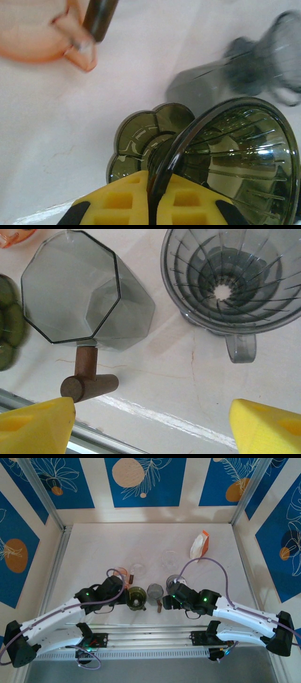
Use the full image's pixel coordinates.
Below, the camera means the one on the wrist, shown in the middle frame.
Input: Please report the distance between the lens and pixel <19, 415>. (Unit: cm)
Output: About 7.1 cm
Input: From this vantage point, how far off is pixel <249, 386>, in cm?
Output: About 18.7 cm
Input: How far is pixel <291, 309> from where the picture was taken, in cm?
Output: About 11.2 cm
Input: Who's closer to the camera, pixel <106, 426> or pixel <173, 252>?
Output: Pixel <173, 252>
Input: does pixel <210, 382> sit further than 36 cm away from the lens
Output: No
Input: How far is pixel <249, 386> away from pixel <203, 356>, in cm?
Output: About 5.4 cm
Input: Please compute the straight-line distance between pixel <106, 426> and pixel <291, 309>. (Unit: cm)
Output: About 21.3 cm
